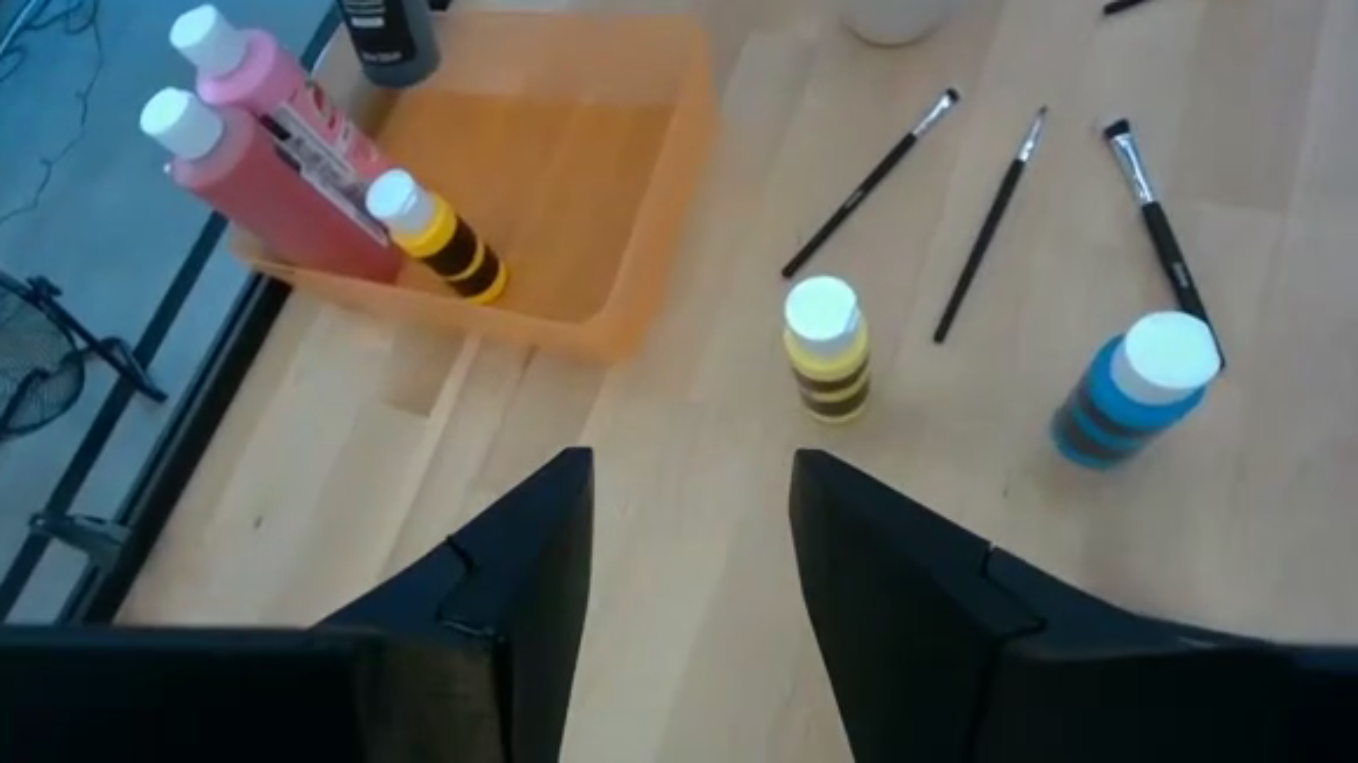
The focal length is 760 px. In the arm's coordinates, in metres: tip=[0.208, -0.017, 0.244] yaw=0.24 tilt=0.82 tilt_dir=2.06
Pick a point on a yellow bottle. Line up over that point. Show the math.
Yellow bottle: at (827, 347)
Spot straight below the gripper: (797, 630)
Offset right in the image: about 0.026 m
Offset up in the image: about 0.093 m
Image right, in the arm's axes = (cos(yaw), sin(yaw)) = (cos(0.24), sin(0.24)) = (0.971, 0.238)
Image up, in the arm's axes = (-sin(yaw), cos(yaw)) = (-0.238, 0.971)
Move = offset right * image right + offset up * image up = 0.026 * (0.971, 0.238) + 0.093 * (-0.238, 0.971) = (0.003, 0.096) m
New position = tip + move = (0.208, -0.017) + (0.003, 0.096) = (0.211, 0.079) m
Distance to move = sqrt(0.003^2 + 0.096^2) = 0.096 m
Lined up before the move (within 0.02 m)? 0.096 >= 0.02, so no
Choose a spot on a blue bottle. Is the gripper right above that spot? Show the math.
Blue bottle: at (1136, 382)
Spot straight below the gripper: (797, 630)
Offset right in the image: about 0.122 m
Offset up in the image: about 0.065 m
Image right, in the arm's axes = (cos(yaw), sin(yaw)) = (cos(0.24), sin(0.24)) = (0.971, 0.238)
Image up, in the arm's axes = (-sin(yaw), cos(yaw)) = (-0.238, 0.971)
Move = offset right * image right + offset up * image up = 0.122 * (0.971, 0.238) + 0.065 * (-0.238, 0.971) = (0.103, 0.092) m
New position = tip + move = (0.208, -0.017) + (0.103, 0.092) = (0.311, 0.075) m
Distance to move = sqrt(0.103^2 + 0.092^2) = 0.138 m
Lined up (within 0.02 m)? 0.138 >= 0.02, so no
